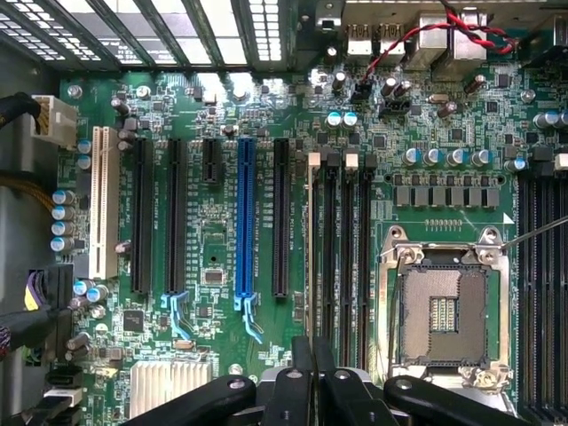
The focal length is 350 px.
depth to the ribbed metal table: Can't see any ribbed metal table.
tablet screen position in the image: Can't see any tablet screen.
